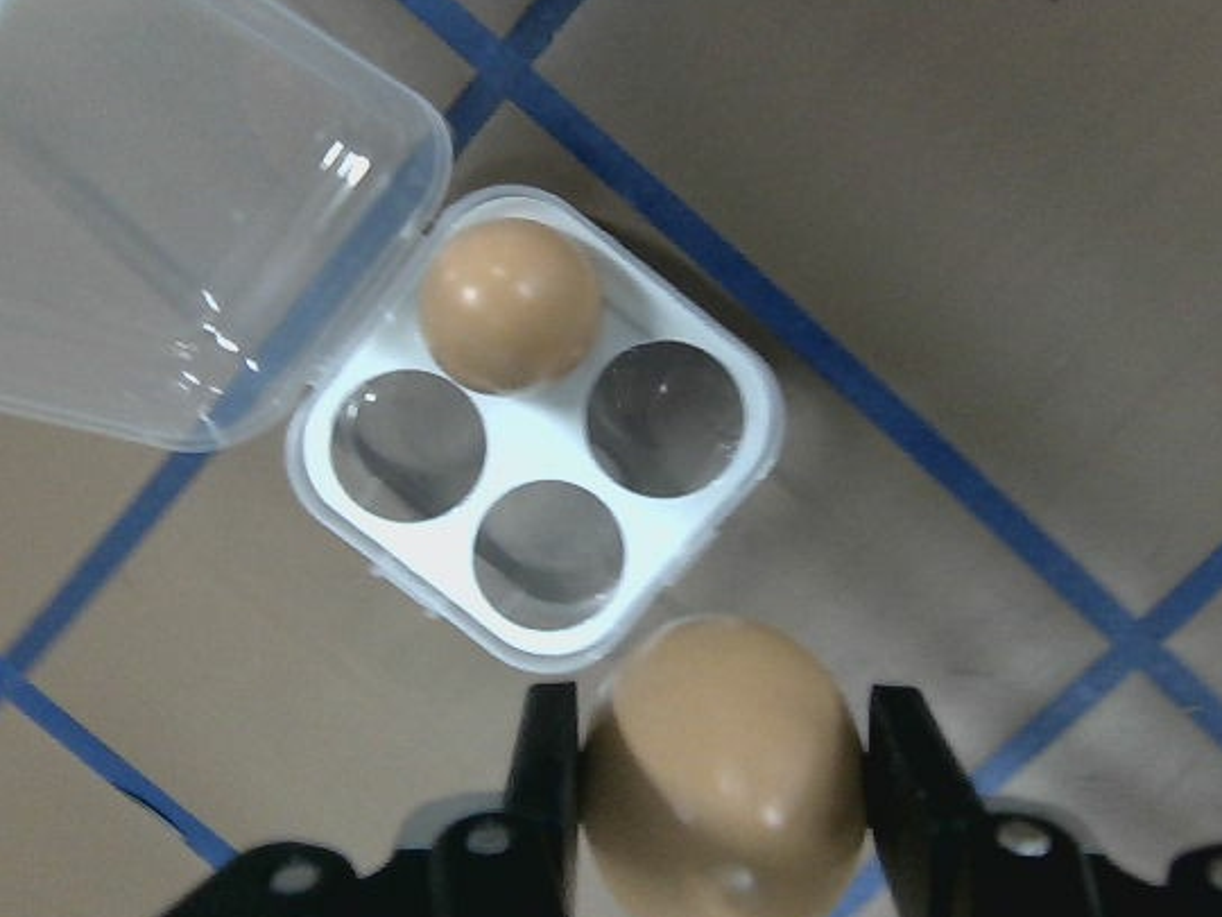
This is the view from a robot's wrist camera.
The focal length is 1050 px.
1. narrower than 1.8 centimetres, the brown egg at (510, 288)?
no
